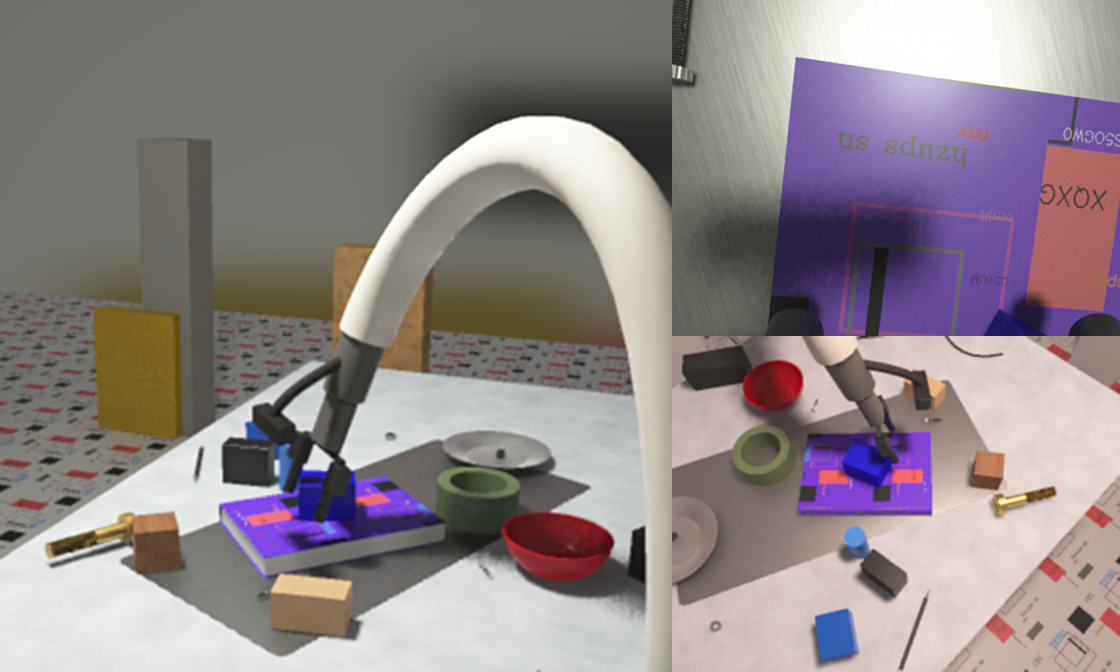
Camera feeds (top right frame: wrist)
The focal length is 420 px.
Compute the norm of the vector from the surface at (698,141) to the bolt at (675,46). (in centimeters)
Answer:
3.3 centimeters
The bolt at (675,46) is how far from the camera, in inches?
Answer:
5.7 inches
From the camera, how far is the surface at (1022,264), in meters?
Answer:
0.139 meters
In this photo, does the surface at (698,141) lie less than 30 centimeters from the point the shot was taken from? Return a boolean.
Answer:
true
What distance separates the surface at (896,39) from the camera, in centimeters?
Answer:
15.7 centimeters
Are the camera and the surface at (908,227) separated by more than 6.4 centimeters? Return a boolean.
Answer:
true
